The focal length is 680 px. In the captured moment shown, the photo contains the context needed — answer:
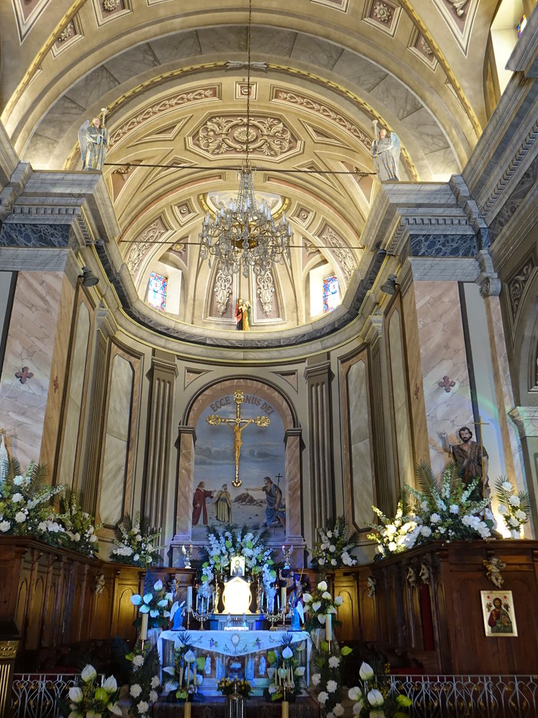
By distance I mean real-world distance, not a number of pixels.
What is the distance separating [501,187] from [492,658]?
7081 millimetres

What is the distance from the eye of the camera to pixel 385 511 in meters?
14.5

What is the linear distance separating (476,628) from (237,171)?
42.5ft

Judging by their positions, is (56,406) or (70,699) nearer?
(70,699)

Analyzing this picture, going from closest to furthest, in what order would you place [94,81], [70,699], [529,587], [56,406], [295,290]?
[70,699]
[529,587]
[56,406]
[94,81]
[295,290]

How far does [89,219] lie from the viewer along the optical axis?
12.9 meters

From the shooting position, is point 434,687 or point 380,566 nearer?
point 434,687

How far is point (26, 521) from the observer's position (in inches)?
364

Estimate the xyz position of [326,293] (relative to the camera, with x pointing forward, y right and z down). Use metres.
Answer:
(19.90, 1.68, -1.93)

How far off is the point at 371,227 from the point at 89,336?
20.7 ft

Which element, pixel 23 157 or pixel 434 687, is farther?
pixel 23 157

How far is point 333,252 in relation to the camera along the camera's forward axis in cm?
1928

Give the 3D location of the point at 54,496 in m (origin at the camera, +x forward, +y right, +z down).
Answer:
(11.03, -3.49, 2.23)

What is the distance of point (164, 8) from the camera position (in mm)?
13648

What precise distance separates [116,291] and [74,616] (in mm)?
7252

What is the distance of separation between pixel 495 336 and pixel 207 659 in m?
7.34

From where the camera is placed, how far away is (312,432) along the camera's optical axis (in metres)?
17.9

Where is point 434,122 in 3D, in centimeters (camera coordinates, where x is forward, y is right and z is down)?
(1339, 327, -466)

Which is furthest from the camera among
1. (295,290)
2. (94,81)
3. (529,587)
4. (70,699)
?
(295,290)

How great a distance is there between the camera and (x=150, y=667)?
9.59m

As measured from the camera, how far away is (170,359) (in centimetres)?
1830

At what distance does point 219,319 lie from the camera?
20.1 metres

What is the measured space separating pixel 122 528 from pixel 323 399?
6114mm
